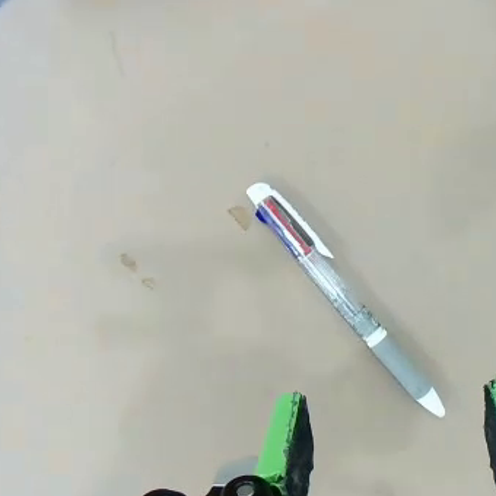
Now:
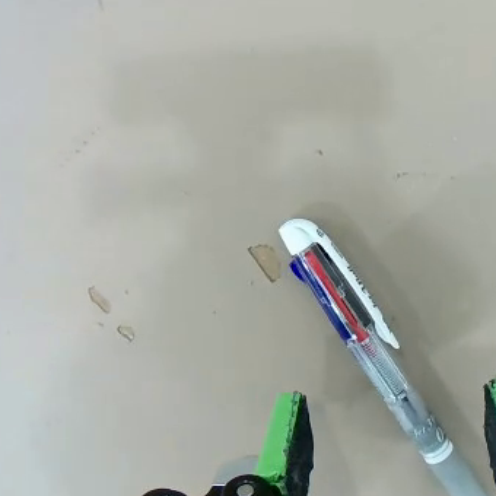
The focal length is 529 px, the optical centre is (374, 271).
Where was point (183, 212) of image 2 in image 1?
[185, 191]
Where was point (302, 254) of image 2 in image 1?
[262, 203]
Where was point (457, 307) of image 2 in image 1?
[368, 229]
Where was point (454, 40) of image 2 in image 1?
[337, 67]
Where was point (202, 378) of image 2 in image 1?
[203, 309]
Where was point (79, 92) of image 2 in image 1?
[113, 125]
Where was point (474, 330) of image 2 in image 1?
[384, 245]
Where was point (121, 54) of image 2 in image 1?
[140, 99]
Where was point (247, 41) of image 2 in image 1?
[217, 84]
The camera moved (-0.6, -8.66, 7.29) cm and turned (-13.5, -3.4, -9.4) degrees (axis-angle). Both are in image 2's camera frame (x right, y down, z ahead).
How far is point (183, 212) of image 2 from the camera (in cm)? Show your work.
Same point in image 1: (185, 191)
Lens distortion: too large to triangulate
Estimated depth ≈ 15.0 cm
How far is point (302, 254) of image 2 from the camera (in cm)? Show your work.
Same point in image 1: (262, 203)
Lens distortion: small
With the camera's turn undone = (262, 203) rotated by (13.5, 3.4, 9.4) degrees = (312, 55)
Shift in y = 55 - 254 = -199 px
Pixels from centre = 55 - 271 = -216 px
Depth = (focal length · move down - pixels from centre · move ahead) / shift = (529 · (-8.66) - (-216) · 7.29) / (-199) = (-4581.14 - (-1574.64)) / (-199) = -3006.5 / (-199) = 15.1 cm
